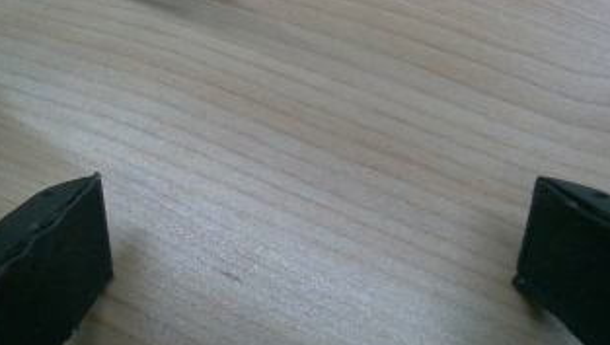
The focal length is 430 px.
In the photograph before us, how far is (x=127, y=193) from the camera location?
0.337 ft

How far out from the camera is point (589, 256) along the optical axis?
0.07 meters

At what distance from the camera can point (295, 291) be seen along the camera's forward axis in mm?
96

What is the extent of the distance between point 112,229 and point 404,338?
0.07 meters

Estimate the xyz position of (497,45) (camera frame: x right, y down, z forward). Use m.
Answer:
(0.057, -0.038, 0.129)

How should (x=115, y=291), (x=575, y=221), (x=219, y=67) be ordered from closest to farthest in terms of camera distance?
(x=575, y=221), (x=115, y=291), (x=219, y=67)

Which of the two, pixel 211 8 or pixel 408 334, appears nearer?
pixel 408 334

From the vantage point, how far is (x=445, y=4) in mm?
135

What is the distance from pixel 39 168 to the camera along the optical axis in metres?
0.10

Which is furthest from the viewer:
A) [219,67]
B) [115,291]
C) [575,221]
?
[219,67]

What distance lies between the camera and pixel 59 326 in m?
0.07

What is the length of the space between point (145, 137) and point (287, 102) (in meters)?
0.04

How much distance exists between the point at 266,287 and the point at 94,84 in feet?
0.24

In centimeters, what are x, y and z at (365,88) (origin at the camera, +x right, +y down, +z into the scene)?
(1.7, -2.3, 12.0)

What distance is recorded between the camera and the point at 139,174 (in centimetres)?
10.5

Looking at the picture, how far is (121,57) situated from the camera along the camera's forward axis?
0.12 m

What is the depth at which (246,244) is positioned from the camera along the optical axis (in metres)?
0.10

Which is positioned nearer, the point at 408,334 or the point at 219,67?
the point at 408,334

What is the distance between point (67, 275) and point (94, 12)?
94mm

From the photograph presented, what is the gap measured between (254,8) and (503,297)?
10.5 centimetres

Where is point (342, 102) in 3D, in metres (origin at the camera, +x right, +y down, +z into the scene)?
(0.010, -0.019, 0.117)

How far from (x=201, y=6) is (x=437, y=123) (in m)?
0.08

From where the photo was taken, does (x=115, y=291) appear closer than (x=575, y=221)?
No
